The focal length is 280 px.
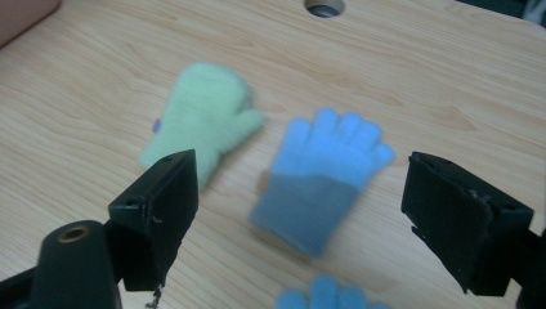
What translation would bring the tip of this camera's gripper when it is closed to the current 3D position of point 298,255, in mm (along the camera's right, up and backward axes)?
(9, -66, -88)

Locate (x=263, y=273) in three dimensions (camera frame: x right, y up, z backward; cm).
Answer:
(-0.6, -8.3, -19.4)

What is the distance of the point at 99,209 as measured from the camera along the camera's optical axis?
21.3cm

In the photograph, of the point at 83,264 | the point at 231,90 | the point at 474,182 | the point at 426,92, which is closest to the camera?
the point at 83,264

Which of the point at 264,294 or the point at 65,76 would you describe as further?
the point at 65,76

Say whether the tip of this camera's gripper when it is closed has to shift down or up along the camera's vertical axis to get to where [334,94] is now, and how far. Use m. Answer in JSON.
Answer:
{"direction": "up", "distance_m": 0.064}

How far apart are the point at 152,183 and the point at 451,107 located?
0.933 ft

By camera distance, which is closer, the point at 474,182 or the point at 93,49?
the point at 474,182

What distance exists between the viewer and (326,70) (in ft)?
0.936

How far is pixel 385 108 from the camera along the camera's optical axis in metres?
0.263

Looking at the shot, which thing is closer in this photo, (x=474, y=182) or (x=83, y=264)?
(x=83, y=264)

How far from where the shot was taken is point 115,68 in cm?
28.1

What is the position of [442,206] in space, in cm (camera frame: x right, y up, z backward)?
(4.7, -1.5, -7.7)

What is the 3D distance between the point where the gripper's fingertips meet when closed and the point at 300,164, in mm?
112

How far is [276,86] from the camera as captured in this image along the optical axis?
274 mm

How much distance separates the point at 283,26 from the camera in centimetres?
31.7

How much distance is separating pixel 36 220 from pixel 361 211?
0.806ft

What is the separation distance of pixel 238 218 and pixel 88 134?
0.155 meters

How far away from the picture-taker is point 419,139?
247 mm

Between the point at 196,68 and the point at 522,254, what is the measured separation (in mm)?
248

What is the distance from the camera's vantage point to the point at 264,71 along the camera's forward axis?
0.283 m

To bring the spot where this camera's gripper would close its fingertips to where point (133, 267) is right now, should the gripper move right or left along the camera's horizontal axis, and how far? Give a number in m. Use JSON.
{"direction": "left", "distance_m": 0.042}

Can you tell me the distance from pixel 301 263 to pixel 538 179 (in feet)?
0.691

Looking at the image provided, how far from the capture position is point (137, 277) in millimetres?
67

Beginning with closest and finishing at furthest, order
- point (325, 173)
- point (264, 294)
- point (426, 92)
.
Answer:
point (264, 294) → point (325, 173) → point (426, 92)

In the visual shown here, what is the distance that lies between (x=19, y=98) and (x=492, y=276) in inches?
14.14

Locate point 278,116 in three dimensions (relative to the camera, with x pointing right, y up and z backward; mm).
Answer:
(6, 35, -257)
